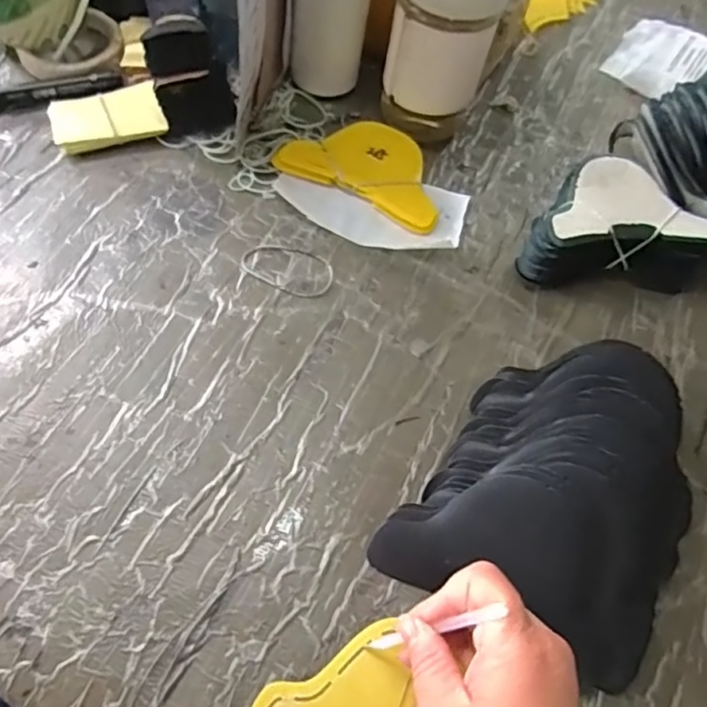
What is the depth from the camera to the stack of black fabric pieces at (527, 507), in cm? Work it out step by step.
Opposite edges: (660, 363), (524, 605)
True span parallel to the image plane ~ 17.1 cm
Apparent span = sqrt((660 - 524)**2 + (605 - 363)**2) = 278 px
Focal length ~ 600 px
Distance from the camera = focal length * true span / apparent span = 600 * 17.1 / 278 = 36.9 cm
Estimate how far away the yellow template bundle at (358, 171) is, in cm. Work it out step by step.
Opposite edges: (276, 150), (436, 224)
True span parallel to the image plane ~ 15.0 cm
Apparent span = sqrt((436 - 276)**2 + (224 - 150)**2) = 176 px
Distance from the camera = focal length * true span / apparent span = 600 * 15.0 / 176 = 51.1 cm
